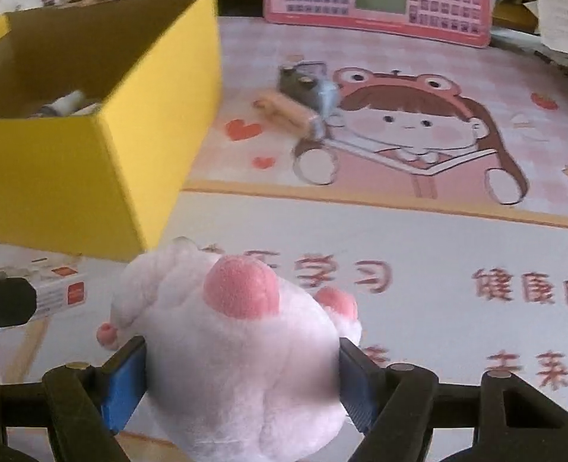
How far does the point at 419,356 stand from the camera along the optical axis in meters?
0.244

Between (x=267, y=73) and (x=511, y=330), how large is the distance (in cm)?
35.7

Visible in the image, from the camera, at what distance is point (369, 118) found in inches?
16.00

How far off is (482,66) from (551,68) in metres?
0.133

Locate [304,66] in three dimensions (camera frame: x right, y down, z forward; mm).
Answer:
(22, -156, 404)

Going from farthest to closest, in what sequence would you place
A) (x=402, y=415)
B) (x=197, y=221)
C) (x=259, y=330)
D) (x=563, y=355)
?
(x=197, y=221)
(x=563, y=355)
(x=259, y=330)
(x=402, y=415)

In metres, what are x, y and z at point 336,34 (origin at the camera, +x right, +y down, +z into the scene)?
(0.073, -0.257, 0.543)

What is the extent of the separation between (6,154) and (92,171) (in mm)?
60

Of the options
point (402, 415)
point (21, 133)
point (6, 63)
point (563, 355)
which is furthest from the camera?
point (6, 63)

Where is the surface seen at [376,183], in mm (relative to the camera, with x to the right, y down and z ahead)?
(73, -37, 344)

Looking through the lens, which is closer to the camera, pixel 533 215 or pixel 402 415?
pixel 402 415

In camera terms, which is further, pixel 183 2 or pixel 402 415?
pixel 183 2

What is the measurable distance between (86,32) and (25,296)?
0.330 metres

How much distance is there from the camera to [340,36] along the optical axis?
0.539 meters

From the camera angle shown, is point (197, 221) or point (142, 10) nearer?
point (197, 221)

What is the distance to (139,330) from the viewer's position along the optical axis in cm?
11.9

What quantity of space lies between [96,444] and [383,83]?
46.0 centimetres

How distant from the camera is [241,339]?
0.347 ft

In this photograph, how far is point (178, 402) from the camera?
10.7 centimetres

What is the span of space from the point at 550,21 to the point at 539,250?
35.2 cm

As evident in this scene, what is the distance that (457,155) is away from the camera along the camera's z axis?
0.371 meters

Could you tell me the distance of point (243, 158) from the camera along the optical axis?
36.4cm

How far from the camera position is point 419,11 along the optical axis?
532 millimetres
